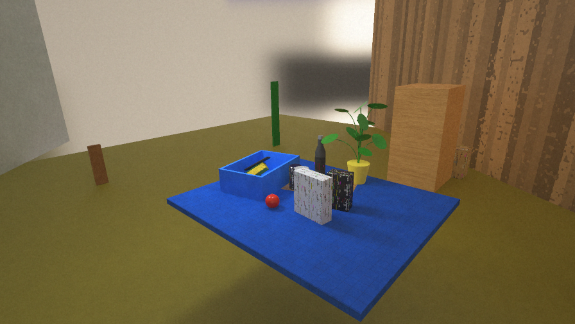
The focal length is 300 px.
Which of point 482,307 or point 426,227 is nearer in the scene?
point 426,227

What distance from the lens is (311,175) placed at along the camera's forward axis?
1.198 metres

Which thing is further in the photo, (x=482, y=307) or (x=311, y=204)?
(x=482, y=307)

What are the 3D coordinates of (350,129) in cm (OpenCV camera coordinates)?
(33.4, -17.1, 159.3)

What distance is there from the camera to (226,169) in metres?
1.543

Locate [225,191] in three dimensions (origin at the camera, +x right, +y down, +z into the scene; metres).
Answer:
(-0.314, 0.151, 1.528)

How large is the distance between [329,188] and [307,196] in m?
0.103

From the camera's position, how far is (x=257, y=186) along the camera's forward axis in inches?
55.55

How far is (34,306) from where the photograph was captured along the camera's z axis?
1709mm

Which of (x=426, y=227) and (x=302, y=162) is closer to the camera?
(x=426, y=227)

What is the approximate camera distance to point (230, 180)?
148.7cm

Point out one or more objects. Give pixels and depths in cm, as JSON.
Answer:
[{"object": "bottle", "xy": [320, 157], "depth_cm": 167.0}, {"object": "sponge", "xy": [258, 169], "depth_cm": 157.9}, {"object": "box", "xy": [342, 189], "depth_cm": 128.1}]

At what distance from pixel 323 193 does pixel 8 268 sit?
228.9 cm

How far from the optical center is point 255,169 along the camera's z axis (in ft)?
5.190

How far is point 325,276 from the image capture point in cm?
91.8

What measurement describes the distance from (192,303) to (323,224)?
1017 millimetres

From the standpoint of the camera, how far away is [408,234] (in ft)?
3.691

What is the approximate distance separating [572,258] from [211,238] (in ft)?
8.312
